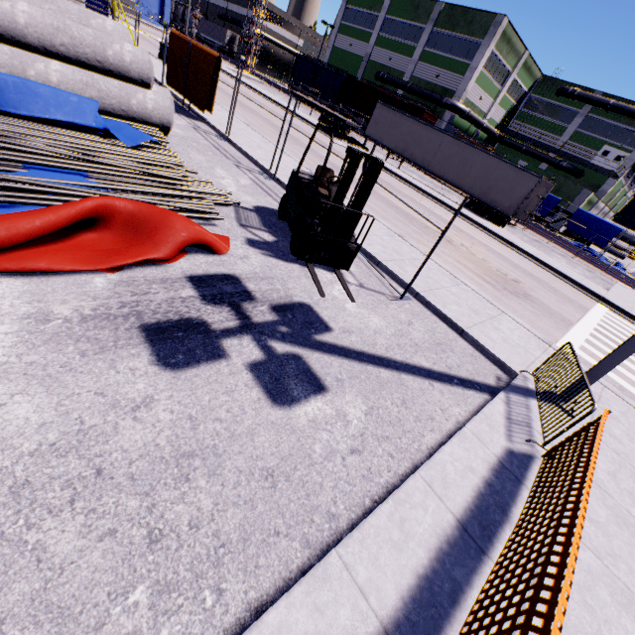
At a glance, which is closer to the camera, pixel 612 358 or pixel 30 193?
pixel 30 193

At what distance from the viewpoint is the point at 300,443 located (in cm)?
321

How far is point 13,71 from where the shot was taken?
22.0ft

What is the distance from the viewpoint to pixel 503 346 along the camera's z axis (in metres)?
6.53

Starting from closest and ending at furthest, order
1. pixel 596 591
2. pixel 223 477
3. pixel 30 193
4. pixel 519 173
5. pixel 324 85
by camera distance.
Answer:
1. pixel 223 477
2. pixel 596 591
3. pixel 30 193
4. pixel 519 173
5. pixel 324 85

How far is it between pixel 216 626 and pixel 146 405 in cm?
173

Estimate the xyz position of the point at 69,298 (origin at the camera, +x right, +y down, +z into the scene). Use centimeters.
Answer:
(-274, -21, 351)

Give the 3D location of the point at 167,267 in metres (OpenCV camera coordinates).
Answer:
(-2.17, -0.72, 4.58)

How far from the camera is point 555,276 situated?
53.7 ft

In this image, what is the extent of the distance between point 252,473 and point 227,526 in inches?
17.6

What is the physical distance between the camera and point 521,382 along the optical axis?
564 cm

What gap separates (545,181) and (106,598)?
2563 centimetres

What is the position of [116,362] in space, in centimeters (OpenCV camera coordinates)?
(-198, 44, 312)

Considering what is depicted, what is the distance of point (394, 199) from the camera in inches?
623

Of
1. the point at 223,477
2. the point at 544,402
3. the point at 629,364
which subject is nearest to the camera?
the point at 223,477

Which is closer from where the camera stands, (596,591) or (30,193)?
(596,591)

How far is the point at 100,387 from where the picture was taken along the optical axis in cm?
287

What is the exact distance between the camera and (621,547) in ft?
11.7

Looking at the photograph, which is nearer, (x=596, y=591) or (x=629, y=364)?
(x=596, y=591)

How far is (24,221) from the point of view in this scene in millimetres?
3451

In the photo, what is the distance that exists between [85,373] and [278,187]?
8.15 meters

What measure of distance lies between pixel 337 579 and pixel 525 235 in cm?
2893

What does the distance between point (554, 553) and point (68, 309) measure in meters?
4.78
